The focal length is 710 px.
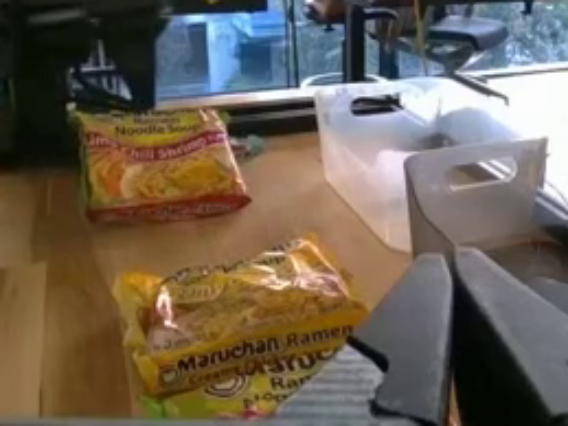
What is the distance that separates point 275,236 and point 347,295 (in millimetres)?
166

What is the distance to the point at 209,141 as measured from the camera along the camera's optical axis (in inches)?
25.04

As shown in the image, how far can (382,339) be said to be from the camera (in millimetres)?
75

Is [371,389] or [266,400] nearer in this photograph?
[371,389]

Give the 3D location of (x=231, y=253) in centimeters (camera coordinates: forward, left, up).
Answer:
(54.1, 3.6, -2.9)

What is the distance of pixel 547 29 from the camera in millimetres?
4136

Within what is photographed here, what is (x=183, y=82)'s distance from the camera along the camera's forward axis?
3657 mm

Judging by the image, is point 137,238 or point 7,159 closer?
point 137,238

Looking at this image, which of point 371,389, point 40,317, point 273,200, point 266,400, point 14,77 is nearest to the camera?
point 371,389

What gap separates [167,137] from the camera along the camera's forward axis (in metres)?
0.637

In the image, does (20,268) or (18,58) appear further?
(18,58)

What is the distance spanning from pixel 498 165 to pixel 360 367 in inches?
19.41

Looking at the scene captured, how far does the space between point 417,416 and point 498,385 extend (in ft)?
0.062

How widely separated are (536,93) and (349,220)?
3568 mm

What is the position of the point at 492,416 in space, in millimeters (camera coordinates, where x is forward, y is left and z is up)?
(78, -23, -22)

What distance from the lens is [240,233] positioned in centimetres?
56.7

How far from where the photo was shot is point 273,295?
407mm

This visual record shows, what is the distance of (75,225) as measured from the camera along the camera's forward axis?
598 mm

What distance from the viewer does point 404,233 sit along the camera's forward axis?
1.734 feet

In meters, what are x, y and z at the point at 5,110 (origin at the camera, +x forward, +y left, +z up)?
(0.762, 0.278, 0.105)

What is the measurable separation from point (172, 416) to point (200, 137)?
0.322 metres

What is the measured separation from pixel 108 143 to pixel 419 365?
1.932 ft

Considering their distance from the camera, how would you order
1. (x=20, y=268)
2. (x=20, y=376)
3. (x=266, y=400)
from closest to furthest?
(x=266, y=400) < (x=20, y=376) < (x=20, y=268)
